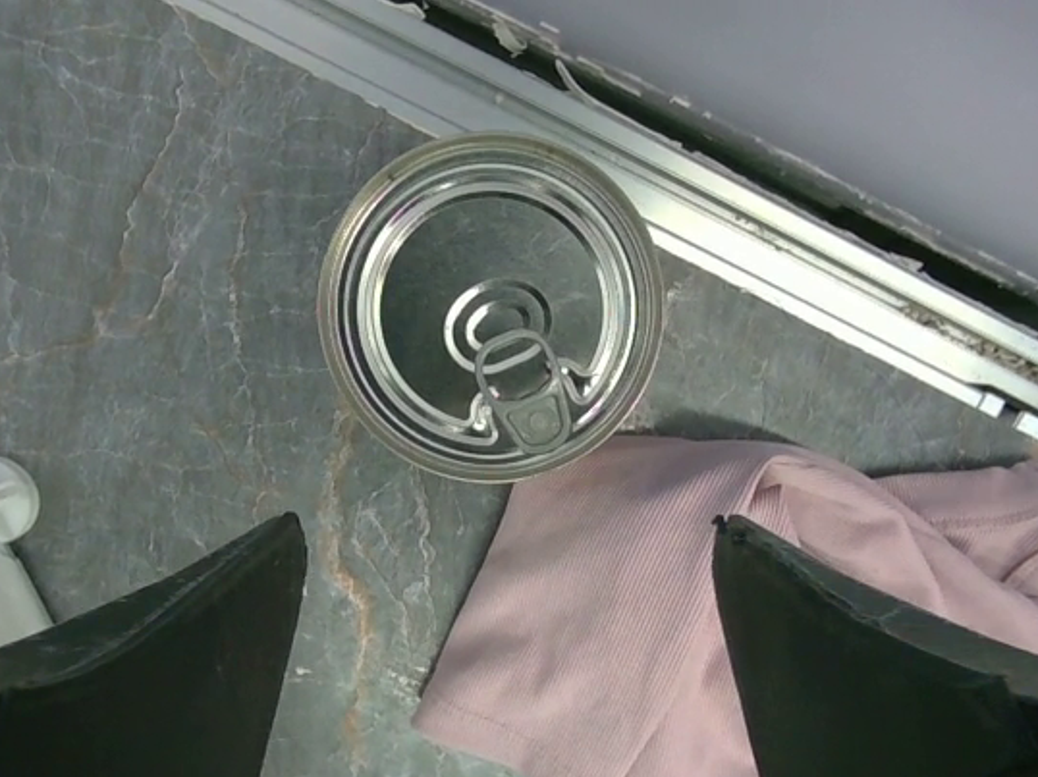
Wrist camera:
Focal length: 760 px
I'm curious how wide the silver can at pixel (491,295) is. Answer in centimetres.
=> 8.5 centimetres
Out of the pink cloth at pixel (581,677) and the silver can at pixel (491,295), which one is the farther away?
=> The pink cloth
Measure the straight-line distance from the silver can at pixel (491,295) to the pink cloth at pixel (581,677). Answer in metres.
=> 0.147 metres
